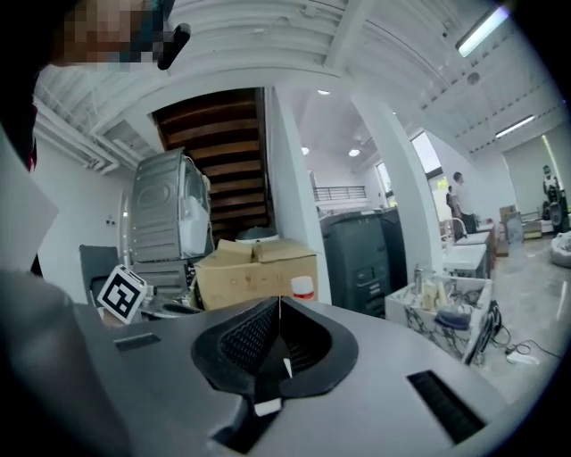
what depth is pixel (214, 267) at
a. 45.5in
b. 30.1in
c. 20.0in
c
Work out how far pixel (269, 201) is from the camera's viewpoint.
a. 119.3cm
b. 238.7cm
b
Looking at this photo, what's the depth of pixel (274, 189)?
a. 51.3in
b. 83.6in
b
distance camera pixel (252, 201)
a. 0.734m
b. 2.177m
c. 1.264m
b
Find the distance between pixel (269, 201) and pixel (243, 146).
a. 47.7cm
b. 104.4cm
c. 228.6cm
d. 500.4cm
b
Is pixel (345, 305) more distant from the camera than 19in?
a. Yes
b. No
a
